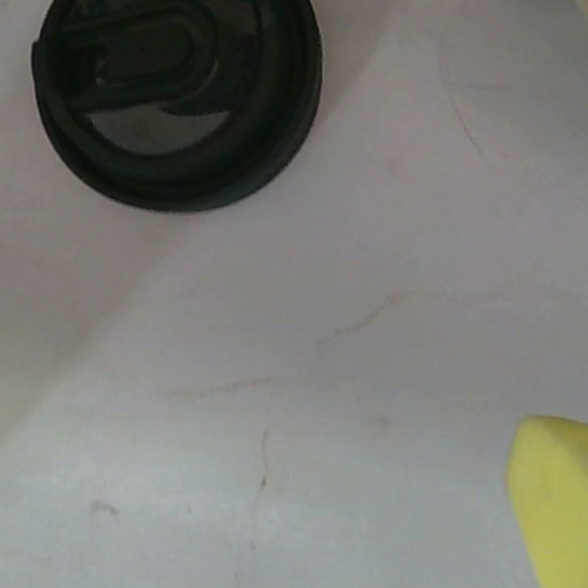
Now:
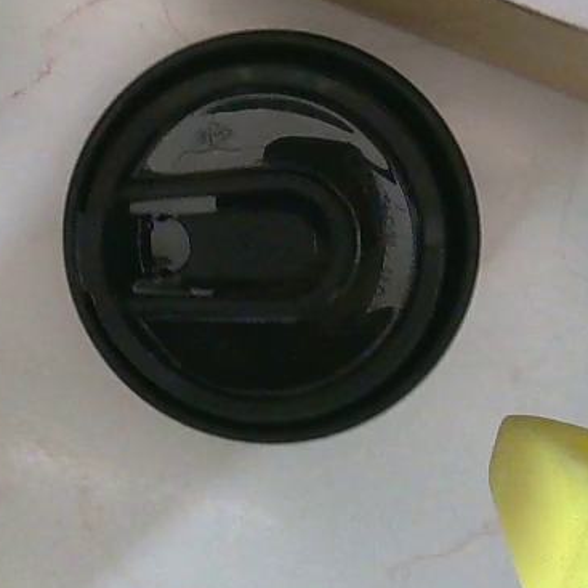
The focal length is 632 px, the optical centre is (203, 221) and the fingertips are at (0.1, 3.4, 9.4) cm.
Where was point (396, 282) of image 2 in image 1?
[249, 58]
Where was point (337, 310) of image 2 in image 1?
[210, 83]
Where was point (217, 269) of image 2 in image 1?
[127, 71]
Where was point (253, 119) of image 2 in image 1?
out of view
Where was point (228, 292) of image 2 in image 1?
[135, 83]
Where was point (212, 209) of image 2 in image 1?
[120, 29]
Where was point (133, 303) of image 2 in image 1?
[73, 101]
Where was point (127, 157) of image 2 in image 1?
[64, 5]
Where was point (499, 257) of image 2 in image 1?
[362, 73]
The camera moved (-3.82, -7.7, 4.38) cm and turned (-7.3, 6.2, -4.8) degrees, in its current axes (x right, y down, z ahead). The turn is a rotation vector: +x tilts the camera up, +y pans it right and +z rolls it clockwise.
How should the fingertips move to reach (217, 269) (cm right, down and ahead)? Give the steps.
In image 1: (127, 71)
Lens distortion: small
With the camera's turn undone = (127, 71) rotated by (7.3, -6.2, 4.8) degrees = (69, -30)
Disparity in y = -30 - 269 = -299 px
Pixels from centre = -30 - 221 = -251 px
Depth = (focal length * move down - pixels from centre * move ahead) / disparity = (632 * (-7.7) - (-251) * 4.38) / (-299) = (-4866.4 - (-1099.38)) / (-299) = -3767.02 / (-299) = 12.6 cm
Right of the camera = (x - centre x) * depth / focal length = (217 - 203) * 12.6 / 632 = 0.3 cm
Down from the camera = (y - centre y) * depth / focal length = (269 - 221) * 12.6 / 632 = 1.0 cm
Offset = (right, down, depth) - fingertips = (0.3, 1.0, 12.6) - (0.1, 3.4, 9.4) = (0.2, -2.4, 3.2) cm
If I closed now, would that point be between the fingertips? no
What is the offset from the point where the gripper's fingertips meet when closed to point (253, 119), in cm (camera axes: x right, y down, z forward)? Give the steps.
In image 1: out of view, so can't triangulate
Depth by eye ~ 13.4 cm
Right of the camera = (x - centre x) * depth / focal length = (253 - 203) * 13.4 / 632 = 1.1 cm
Down from the camera = (y - centre y) * depth / focal length = (119 - 221) * 13.4 / 632 = -2.2 cm
Offset = (right, down, depth) - fingertips = (1.1, -2.2, 13.4) - (0.1, 3.4, 9.4) = (1.0, -5.6, 4.0) cm
If I closed now, would that point be between the fingertips? no
